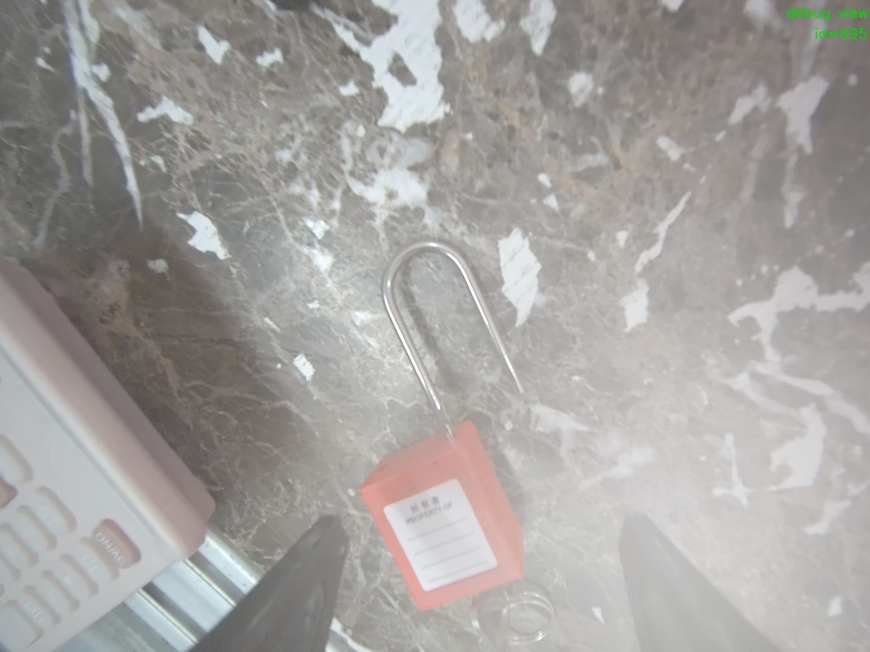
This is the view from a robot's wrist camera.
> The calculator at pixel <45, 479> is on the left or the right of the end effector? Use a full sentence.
In the photo, the calculator at pixel <45, 479> is found to the left of the gripper.
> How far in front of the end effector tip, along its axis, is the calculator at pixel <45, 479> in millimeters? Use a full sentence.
Depth-wise, along the approach, the calculator at pixel <45, 479> lies in front of the fingers by 28 mm.
